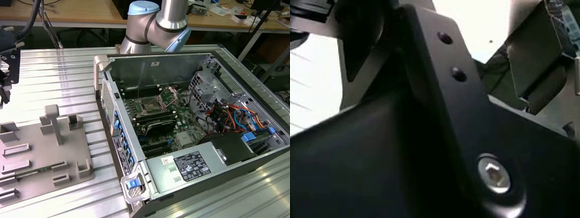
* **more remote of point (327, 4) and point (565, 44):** point (565, 44)
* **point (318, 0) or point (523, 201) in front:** point (523, 201)
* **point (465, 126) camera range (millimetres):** 75
